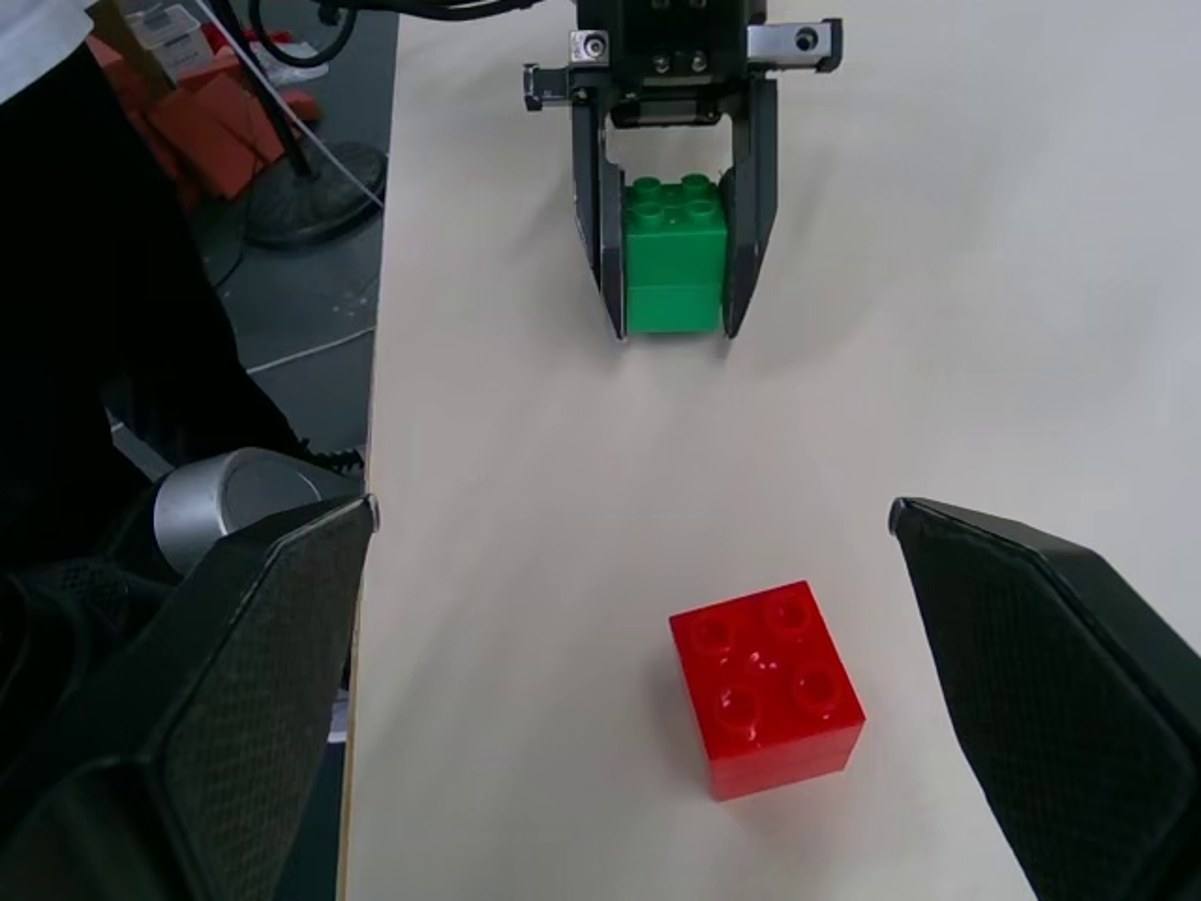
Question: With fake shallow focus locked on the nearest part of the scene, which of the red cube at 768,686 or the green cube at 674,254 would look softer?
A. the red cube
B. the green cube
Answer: B. the green cube

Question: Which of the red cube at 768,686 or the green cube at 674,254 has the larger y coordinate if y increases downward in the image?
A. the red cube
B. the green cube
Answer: A. the red cube

